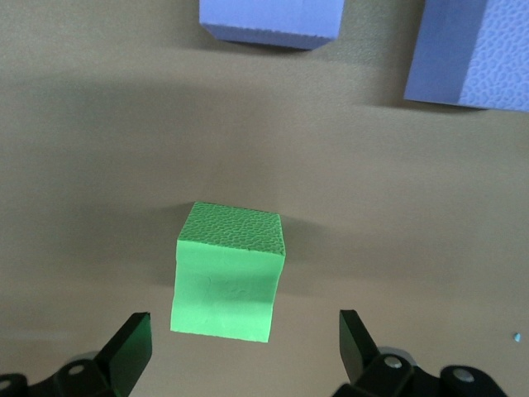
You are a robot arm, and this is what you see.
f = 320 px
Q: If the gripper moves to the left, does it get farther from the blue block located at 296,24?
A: Yes
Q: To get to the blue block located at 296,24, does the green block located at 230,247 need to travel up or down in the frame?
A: up
